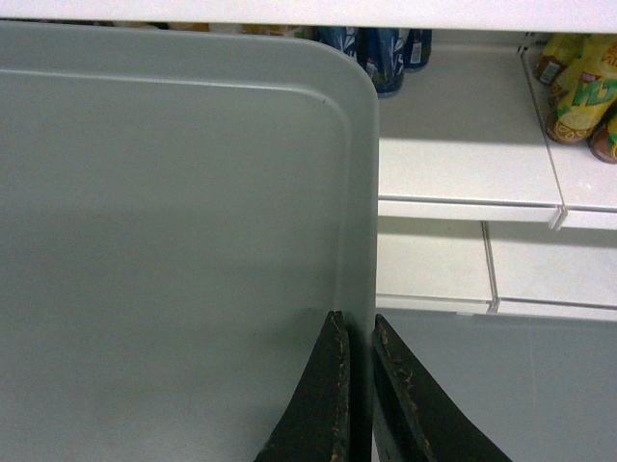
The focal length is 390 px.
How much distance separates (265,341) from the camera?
105mm

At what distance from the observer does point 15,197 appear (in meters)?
0.13

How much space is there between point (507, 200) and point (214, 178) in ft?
1.71

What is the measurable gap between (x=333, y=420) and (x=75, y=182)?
11.7 centimetres

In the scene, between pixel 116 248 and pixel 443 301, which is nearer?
pixel 116 248

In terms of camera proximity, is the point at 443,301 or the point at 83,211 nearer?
the point at 83,211

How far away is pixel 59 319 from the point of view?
0.11m

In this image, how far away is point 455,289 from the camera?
768mm

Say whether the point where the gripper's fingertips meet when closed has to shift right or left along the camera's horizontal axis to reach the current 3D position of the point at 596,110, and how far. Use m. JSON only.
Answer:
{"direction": "right", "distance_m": 0.379}

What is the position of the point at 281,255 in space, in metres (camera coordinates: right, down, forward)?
(-0.010, 0.006, 0.118)

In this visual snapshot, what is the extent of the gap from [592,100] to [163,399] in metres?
0.64

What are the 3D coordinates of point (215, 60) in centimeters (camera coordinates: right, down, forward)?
(-3.7, -6.6, 14.2)

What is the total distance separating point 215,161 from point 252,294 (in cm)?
5.2

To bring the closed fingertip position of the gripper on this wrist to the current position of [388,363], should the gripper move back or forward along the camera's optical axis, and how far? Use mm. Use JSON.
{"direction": "back", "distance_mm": 23}

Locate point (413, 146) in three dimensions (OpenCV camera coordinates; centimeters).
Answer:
(15.3, -14.2, 60.4)

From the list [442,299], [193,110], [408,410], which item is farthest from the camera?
[442,299]

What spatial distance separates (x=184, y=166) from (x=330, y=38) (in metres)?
0.52

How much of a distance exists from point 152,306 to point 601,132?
673 millimetres

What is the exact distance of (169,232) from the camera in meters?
0.12

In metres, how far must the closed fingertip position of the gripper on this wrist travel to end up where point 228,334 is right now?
0.03

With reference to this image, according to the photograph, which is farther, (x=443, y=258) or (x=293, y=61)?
(x=443, y=258)

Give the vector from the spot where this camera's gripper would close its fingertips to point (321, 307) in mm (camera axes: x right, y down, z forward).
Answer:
(-7, -3, 7)

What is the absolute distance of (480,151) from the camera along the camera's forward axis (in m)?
0.60

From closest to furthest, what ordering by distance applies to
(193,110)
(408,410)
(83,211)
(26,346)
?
(408,410)
(26,346)
(83,211)
(193,110)

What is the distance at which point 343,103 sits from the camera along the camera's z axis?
0.14 metres

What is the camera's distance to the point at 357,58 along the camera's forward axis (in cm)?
60.9

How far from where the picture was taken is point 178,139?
139mm
